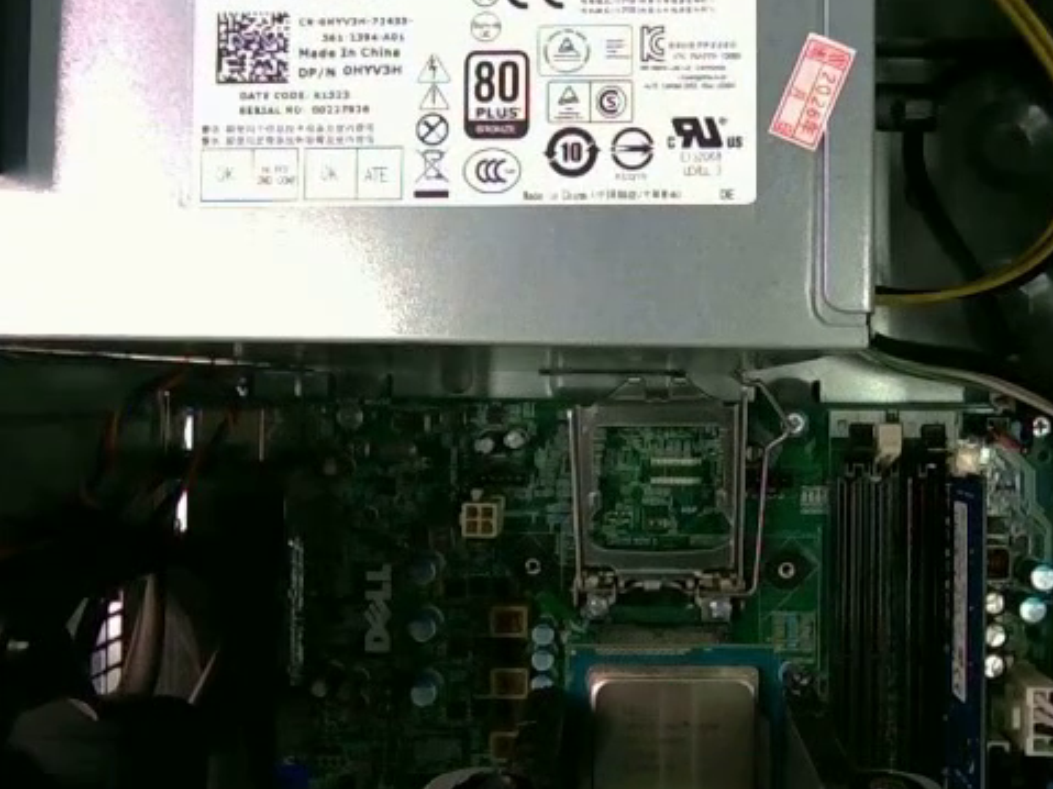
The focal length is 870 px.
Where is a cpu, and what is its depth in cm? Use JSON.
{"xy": [673, 754], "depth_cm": 14.9}
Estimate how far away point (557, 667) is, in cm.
25.5
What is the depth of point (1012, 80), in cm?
26.8
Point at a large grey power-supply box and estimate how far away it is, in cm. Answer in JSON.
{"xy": [471, 84], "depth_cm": 11.9}
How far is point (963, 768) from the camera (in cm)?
23.2
